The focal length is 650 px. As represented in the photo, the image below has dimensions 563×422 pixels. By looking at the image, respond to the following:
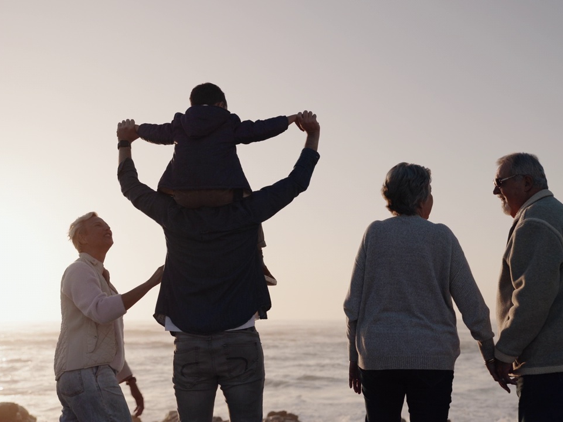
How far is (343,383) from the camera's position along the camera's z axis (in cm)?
1900

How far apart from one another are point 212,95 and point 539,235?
1.84 meters

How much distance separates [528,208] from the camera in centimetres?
352

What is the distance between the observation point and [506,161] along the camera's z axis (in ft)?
12.3

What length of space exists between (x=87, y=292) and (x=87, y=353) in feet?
1.07

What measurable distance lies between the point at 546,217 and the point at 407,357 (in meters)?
1.08

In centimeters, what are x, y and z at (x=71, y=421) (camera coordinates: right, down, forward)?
(-115, 116, 357)

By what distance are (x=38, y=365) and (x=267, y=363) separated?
9.26 m

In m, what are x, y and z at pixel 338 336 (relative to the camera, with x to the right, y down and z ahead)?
(3.96, 8.68, 44.82)

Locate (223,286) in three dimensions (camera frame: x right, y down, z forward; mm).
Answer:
(-254, 330, 2816)

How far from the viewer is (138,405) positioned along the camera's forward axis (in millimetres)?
4068

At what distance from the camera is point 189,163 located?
2839mm

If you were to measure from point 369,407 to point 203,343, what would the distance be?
1067 mm

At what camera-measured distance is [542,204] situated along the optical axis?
138 inches

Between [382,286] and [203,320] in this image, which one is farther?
[382,286]

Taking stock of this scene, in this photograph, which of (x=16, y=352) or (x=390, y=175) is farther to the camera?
(x=16, y=352)

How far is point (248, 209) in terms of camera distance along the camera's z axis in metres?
2.82

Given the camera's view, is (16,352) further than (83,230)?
Yes

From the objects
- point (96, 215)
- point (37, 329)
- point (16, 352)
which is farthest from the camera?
point (37, 329)

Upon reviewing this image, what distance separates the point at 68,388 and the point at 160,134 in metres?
1.49

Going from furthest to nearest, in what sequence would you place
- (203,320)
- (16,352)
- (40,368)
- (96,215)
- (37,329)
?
(37,329), (16,352), (40,368), (96,215), (203,320)

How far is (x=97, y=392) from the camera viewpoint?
3455mm

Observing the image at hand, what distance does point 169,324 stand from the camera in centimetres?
287
